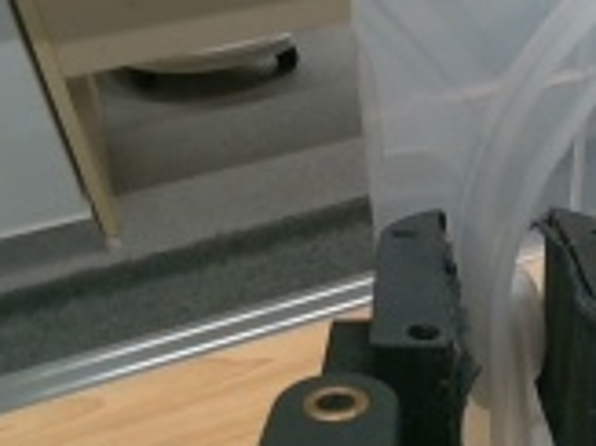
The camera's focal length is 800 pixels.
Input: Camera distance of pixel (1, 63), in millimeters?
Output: 1244 millimeters or so.
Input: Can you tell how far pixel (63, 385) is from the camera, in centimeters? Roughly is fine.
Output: I'd say 125 centimeters.
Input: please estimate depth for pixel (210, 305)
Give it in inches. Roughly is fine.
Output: It's roughly 53 inches from the lens.
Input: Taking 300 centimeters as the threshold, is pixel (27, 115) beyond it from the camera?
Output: no
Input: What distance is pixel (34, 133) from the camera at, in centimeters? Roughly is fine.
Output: Around 132 centimeters.
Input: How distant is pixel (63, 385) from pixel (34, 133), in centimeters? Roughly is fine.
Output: Around 40 centimeters, point to point.
